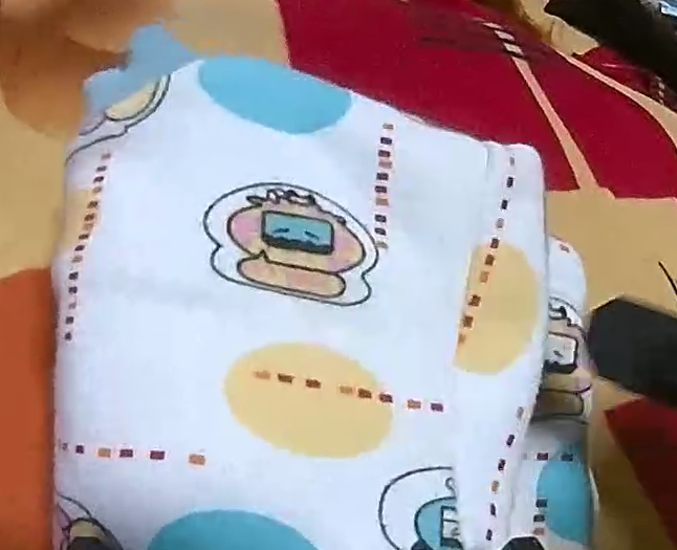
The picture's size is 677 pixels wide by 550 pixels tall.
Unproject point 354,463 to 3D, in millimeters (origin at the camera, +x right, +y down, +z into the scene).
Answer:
(3, 35, 116)

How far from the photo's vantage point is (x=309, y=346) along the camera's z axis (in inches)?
4.89

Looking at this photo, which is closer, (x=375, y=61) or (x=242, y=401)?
(x=242, y=401)

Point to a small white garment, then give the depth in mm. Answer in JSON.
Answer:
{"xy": [282, 394], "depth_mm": 118}

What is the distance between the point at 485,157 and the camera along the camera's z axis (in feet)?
0.50

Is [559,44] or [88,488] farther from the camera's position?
[559,44]

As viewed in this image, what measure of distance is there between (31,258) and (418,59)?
0.18m

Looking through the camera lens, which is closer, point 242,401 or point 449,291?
point 242,401

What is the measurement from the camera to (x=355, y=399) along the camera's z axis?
0.12 m

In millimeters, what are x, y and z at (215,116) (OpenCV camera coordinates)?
(-27, -36, 140)

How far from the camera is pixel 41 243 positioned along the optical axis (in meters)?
0.19

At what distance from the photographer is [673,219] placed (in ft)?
1.04

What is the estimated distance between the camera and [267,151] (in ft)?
0.46

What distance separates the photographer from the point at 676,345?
0.12m

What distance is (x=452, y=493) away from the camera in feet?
0.39

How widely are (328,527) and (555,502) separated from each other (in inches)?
2.36

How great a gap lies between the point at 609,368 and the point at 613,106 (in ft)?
0.84

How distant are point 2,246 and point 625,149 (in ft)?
0.98
